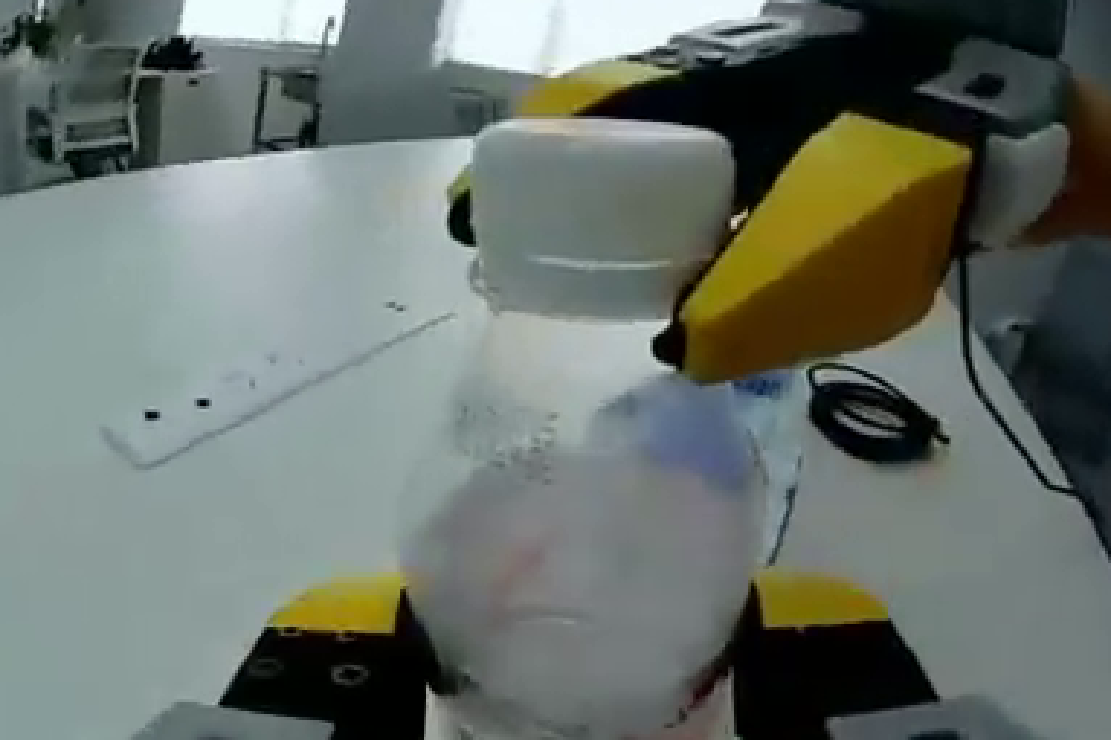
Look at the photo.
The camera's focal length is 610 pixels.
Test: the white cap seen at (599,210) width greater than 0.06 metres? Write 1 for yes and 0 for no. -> 0
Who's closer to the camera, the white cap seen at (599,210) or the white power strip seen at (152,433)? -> The white cap is the nearer one.
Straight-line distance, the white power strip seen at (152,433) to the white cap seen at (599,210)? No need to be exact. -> Estimated: 0.31 metres.
